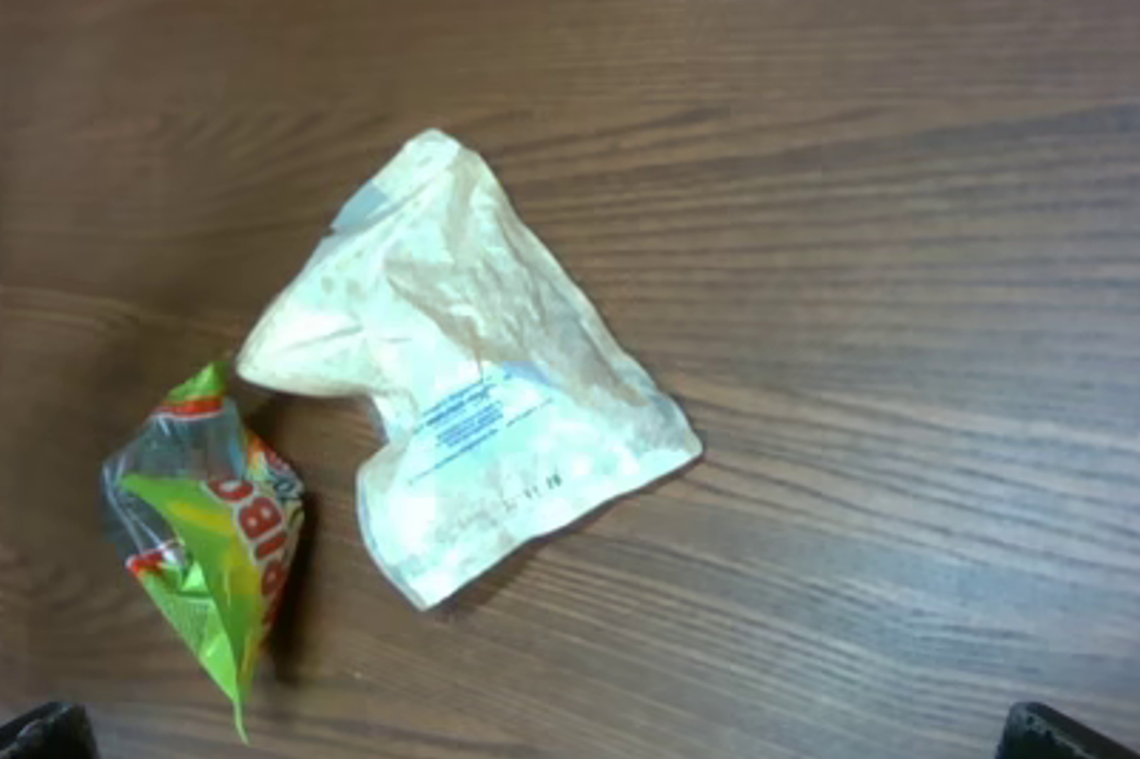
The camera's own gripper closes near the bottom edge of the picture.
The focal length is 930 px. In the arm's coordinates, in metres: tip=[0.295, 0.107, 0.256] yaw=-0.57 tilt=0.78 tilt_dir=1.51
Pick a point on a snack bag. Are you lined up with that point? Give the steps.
Snack bag: at (203, 493)
Spot straight below the gripper: (866, 669)
Error right in the image: about -0.264 m
Error up in the image: about 0.071 m
Image right, in the arm's axes = (cos(yaw), sin(yaw)) = (cos(-0.57), sin(-0.57)) = (0.842, -0.540)
Image up, in the arm's axes = (-sin(yaw), cos(yaw)) = (0.540, 0.842)
Move = error right * image right + error up * image up = -0.264 * (0.842, -0.540) + 0.071 * (0.540, 0.842) = (-0.184, 0.202) m
Target = tip + move = (0.295, 0.107) + (-0.184, 0.202) = (0.111, 0.309) m
Distance to move = sqrt((-0.184)^2 + 0.202^2) = 0.273 m
Lined up (within 0.02 m)? 0.273 >= 0.02, so no
